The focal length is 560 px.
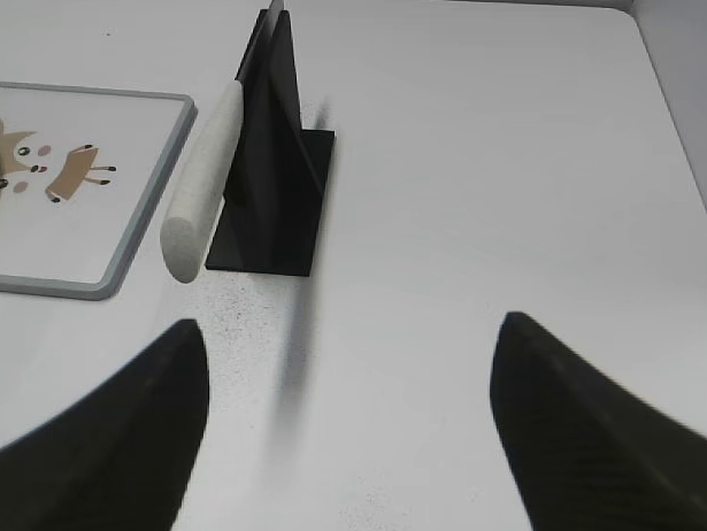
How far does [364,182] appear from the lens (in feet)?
1.52

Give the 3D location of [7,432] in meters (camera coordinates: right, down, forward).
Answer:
(-0.209, 0.101, 0.350)

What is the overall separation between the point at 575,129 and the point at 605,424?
0.47 m

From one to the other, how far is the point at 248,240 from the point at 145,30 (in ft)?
1.11

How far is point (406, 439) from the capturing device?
0.34 metres

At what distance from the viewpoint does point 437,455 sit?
1.111ft

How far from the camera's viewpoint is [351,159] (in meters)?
0.48

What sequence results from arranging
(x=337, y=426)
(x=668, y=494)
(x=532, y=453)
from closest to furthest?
1. (x=668, y=494)
2. (x=532, y=453)
3. (x=337, y=426)

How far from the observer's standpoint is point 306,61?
0.56m

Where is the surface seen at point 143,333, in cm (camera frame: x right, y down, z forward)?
(-14.3, 4.6, 38.8)

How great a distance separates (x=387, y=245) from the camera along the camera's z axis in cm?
42.7

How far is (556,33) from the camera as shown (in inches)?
22.78

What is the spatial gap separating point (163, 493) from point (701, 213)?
46.4 centimetres

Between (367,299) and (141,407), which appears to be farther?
(367,299)

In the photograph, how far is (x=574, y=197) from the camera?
1.477ft

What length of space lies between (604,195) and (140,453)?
17.32 inches

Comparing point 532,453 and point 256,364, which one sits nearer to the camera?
point 532,453

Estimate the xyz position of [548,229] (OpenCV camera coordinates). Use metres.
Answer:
(0.150, -0.028, 0.433)

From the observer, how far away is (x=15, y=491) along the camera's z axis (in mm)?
67

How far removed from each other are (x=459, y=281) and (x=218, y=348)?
17.4 cm

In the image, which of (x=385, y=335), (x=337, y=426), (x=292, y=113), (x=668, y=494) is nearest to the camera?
(x=668, y=494)

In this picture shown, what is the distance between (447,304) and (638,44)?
1.235 feet

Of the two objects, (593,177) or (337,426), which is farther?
(593,177)
